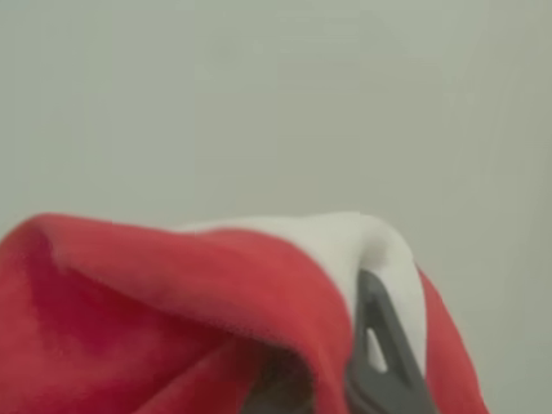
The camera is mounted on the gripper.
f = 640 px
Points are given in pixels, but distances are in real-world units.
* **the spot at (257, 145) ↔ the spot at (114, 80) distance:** 96 millimetres
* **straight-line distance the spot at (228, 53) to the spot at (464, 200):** 220 millimetres
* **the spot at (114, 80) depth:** 397 millimetres
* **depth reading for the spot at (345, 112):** 457 millimetres
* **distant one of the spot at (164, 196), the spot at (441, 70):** the spot at (441, 70)
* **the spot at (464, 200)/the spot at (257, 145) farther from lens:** the spot at (464, 200)
